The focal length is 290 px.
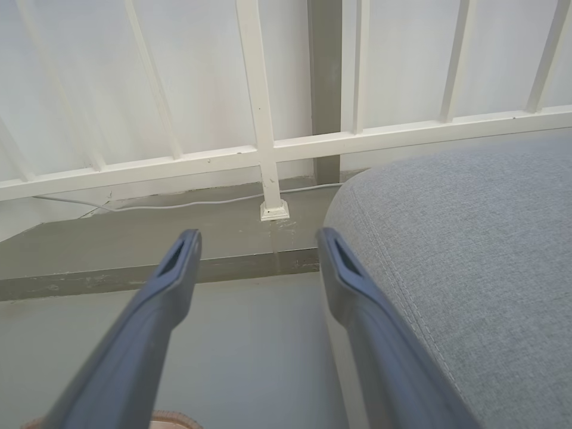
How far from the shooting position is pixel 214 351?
0.521 m

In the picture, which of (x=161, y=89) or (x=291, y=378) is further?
(x=161, y=89)

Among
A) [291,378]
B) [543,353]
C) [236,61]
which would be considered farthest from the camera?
[236,61]

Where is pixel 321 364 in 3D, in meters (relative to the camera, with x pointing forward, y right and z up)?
(0.497, 0.058, -0.250)

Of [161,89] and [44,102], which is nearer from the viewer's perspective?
[161,89]

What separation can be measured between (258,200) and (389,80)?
46.0 cm

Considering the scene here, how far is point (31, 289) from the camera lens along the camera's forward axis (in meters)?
0.628

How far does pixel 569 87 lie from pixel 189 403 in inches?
39.60

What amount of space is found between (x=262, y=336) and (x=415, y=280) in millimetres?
383

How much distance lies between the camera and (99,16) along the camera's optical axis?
2.107 ft

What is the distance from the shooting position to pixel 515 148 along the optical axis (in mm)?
335

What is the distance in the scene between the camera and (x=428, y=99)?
0.820m

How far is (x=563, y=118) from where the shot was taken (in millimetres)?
636

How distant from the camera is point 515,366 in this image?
0.168 metres

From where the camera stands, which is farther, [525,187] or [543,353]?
[525,187]

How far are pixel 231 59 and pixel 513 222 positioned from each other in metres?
0.709

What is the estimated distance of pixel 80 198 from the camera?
81.8 cm

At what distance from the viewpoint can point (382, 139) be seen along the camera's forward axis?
0.635 m

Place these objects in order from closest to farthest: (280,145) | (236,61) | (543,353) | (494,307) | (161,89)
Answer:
(543,353), (494,307), (161,89), (280,145), (236,61)

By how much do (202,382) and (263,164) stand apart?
43.9 centimetres

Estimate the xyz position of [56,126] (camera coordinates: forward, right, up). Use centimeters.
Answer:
(75.2, -65.6, 25.4)

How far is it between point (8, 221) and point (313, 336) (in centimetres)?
89.5

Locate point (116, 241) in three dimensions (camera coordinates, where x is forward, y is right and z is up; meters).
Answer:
(0.695, -0.429, -0.068)
